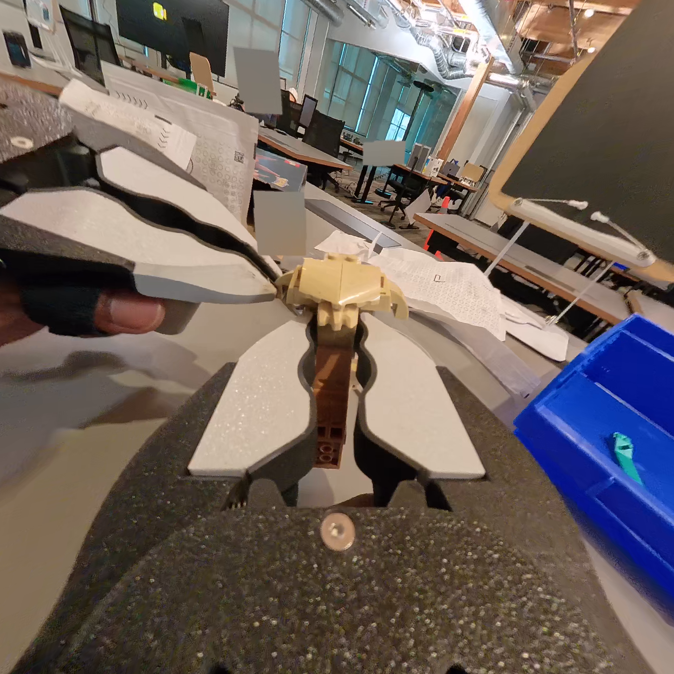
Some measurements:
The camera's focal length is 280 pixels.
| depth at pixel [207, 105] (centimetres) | 32.3 |
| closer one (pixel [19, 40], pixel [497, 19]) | pixel [19, 40] |
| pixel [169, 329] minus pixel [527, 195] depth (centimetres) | -34.4 |
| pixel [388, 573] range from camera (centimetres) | 4.5 |
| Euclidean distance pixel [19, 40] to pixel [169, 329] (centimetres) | 208.2 |
